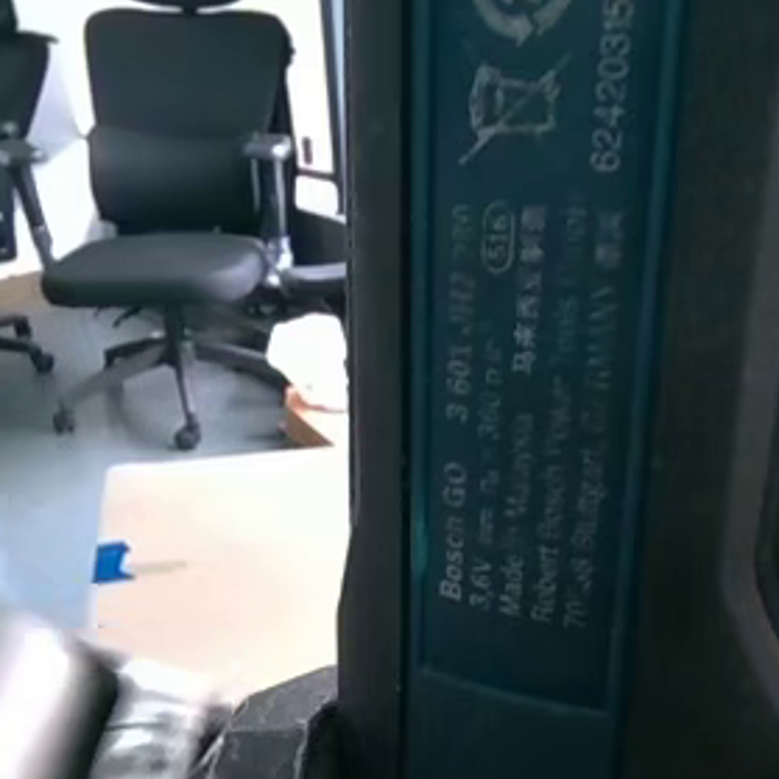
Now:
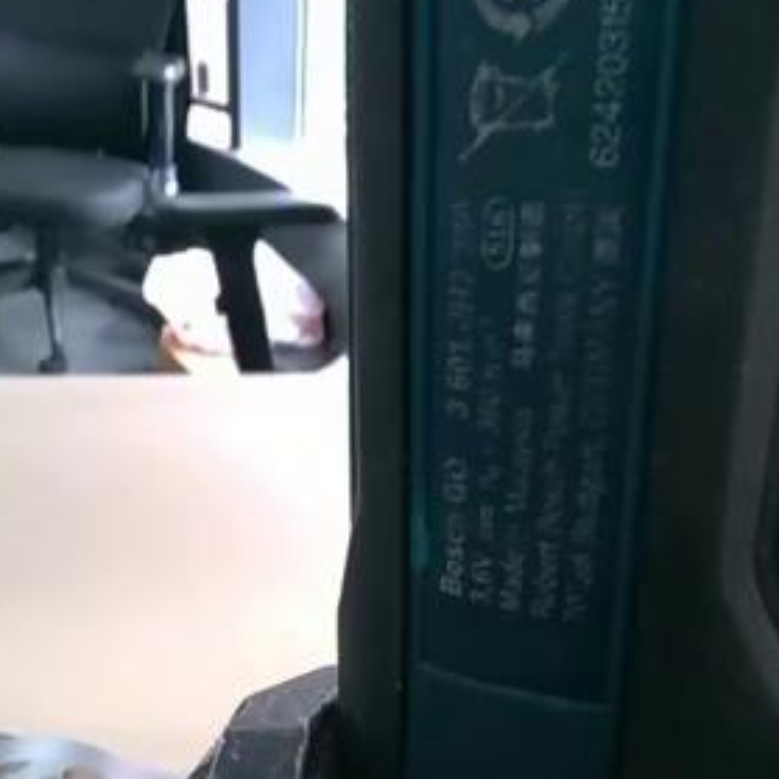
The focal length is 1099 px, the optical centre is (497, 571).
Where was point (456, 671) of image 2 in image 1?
on the gripper
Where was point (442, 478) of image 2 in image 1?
on the gripper
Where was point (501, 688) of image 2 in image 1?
on the gripper
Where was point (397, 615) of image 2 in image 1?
on the gripper
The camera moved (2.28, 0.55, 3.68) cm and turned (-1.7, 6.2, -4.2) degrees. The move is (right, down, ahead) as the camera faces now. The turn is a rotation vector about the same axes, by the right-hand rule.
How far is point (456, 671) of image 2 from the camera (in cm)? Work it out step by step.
Match in image 1: it moves with the camera, so can't triangulate
Depth ≈ 6.8 cm
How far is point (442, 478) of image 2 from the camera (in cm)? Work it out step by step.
Match in image 1: it moves with the camera, so can't triangulate
Depth ≈ 6.4 cm
